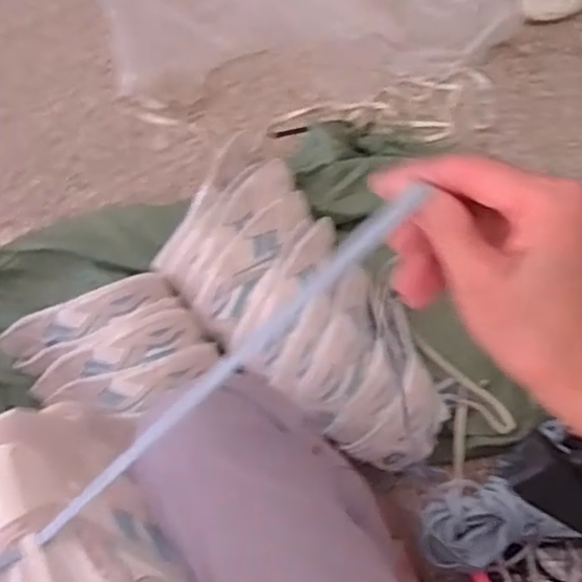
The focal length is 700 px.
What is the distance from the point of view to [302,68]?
1.230 meters

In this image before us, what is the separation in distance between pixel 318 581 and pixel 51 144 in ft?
3.053

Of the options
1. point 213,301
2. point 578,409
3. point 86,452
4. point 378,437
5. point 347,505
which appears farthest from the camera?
point 213,301

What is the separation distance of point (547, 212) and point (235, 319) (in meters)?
0.589

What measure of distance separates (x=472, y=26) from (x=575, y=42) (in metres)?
0.186

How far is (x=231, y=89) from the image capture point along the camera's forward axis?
1.174 m

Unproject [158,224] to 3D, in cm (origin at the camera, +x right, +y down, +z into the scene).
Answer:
(-18.9, -9.0, 104.4)

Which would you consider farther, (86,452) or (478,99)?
(478,99)

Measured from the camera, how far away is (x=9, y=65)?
1245mm

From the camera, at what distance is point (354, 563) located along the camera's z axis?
0.432 m

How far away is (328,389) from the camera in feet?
2.703

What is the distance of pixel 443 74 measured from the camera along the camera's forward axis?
46.08 inches

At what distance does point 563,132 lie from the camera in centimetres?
115.6

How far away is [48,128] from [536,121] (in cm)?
77.4

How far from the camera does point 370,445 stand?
803mm

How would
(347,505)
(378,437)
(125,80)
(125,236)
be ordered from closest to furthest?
1. (347,505)
2. (378,437)
3. (125,236)
4. (125,80)

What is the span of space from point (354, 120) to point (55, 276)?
51.4cm

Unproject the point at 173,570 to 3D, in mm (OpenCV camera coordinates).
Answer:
(-76, 180, 435)

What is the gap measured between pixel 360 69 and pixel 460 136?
8.03 inches

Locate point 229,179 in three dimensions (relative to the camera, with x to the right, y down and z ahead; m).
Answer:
(-0.080, -0.141, 0.954)

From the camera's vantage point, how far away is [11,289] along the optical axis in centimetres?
100.9

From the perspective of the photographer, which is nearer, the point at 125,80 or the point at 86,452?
the point at 86,452
